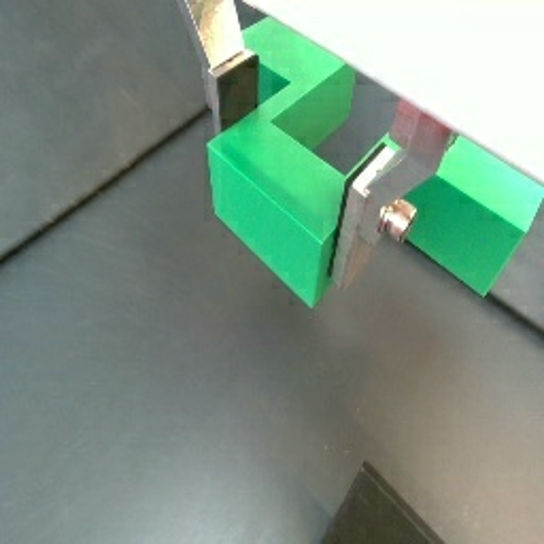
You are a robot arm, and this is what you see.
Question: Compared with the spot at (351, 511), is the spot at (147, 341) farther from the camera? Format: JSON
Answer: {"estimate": true}

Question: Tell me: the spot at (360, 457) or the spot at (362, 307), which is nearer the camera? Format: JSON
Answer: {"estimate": "spot at (360, 457)"}

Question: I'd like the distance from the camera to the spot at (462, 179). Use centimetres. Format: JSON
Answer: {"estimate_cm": 14.2}

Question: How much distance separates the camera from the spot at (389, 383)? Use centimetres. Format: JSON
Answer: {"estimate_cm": 21.3}

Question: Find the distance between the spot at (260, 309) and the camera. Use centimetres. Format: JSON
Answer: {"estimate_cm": 24.1}

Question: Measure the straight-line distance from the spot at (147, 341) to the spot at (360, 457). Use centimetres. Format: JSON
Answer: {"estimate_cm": 14.8}

